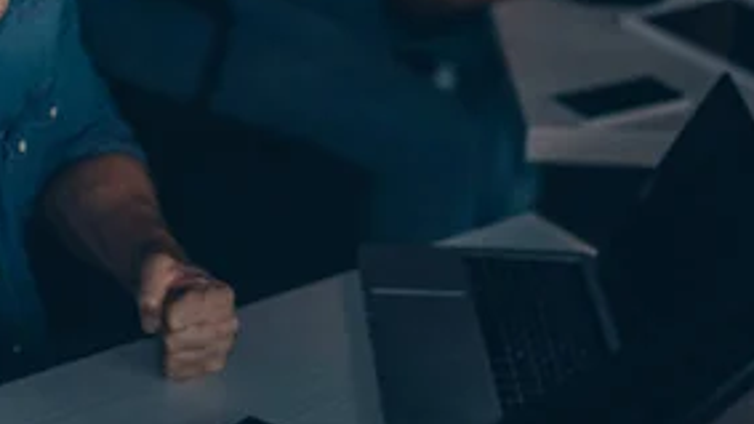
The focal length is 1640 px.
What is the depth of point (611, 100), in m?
2.04
